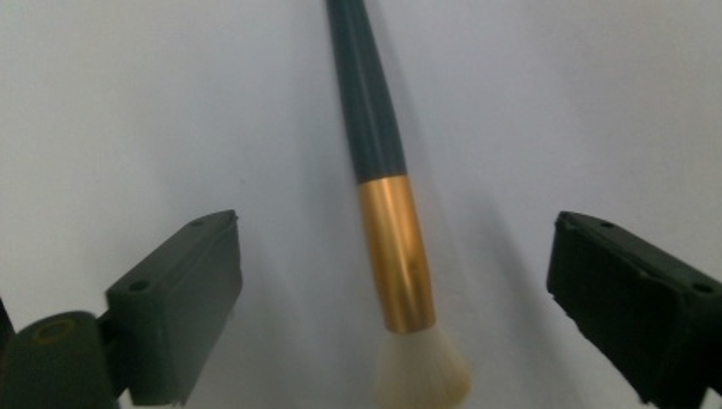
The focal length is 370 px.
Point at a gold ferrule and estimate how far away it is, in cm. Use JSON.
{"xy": [399, 264], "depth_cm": 11.1}
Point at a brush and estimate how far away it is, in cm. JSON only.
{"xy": [424, 377], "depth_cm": 10.6}
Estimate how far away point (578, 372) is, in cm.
12.7
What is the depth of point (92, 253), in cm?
13.6
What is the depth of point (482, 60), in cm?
12.5
